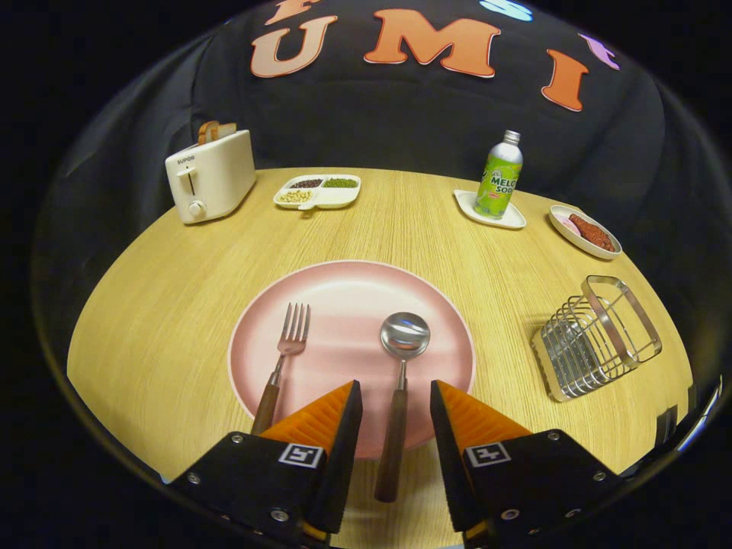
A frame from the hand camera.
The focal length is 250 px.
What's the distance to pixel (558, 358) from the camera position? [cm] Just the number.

16.5

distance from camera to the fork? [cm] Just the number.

20.3

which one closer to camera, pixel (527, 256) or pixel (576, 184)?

pixel (527, 256)

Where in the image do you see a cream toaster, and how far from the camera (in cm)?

(210, 178), 32.3 cm

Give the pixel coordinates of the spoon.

(405, 343)

